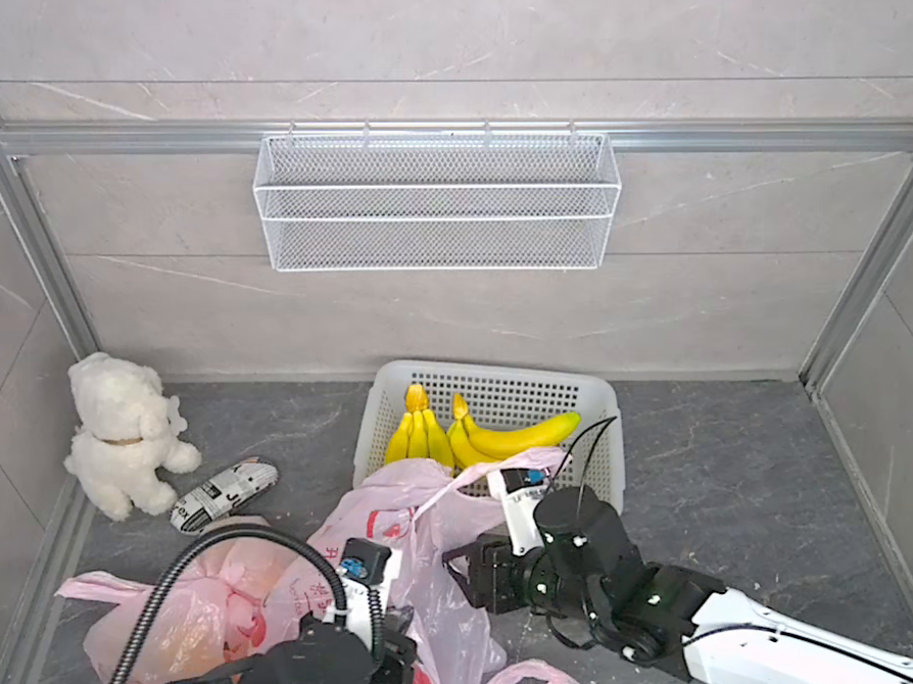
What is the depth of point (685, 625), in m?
0.57
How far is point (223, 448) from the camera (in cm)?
115.2
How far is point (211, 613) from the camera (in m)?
0.79
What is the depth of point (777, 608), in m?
0.97
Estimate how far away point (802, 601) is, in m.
0.98
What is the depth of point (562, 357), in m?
1.25
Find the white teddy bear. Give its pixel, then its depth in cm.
(127, 451), 99.4 cm
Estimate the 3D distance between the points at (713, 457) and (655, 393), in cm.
14.8
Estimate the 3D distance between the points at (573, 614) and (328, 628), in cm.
25.9
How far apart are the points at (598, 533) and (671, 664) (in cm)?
11.7
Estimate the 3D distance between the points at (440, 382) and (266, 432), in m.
0.29
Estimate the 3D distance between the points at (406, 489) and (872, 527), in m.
0.77
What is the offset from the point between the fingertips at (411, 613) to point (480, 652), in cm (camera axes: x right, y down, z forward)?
7.2, 6.2, 8.9
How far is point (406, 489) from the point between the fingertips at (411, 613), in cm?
13.4
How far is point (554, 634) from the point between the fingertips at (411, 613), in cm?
14.3
